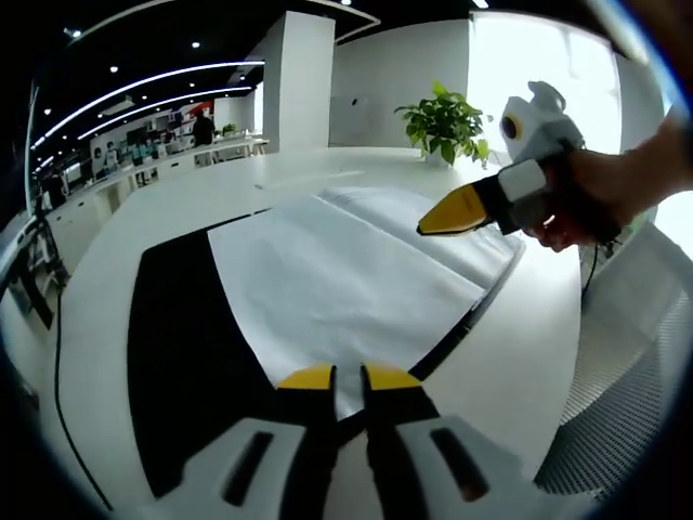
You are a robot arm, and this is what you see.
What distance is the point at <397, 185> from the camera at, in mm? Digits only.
485

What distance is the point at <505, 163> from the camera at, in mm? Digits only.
1721

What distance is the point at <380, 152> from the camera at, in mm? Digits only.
1060

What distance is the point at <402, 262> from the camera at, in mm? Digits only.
218

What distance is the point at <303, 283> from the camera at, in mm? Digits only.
193

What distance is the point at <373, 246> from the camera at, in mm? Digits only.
242

